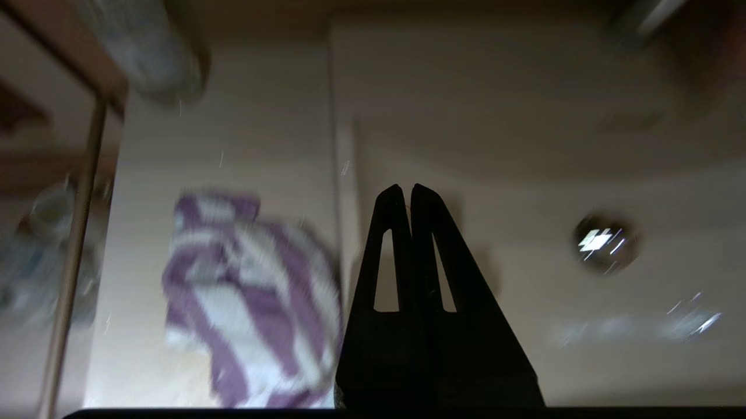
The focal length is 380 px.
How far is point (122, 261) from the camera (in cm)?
36.5
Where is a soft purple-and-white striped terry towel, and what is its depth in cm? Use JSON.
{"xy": [249, 284], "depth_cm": 27.3}
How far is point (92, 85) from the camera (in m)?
0.47
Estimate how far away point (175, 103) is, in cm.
40.5
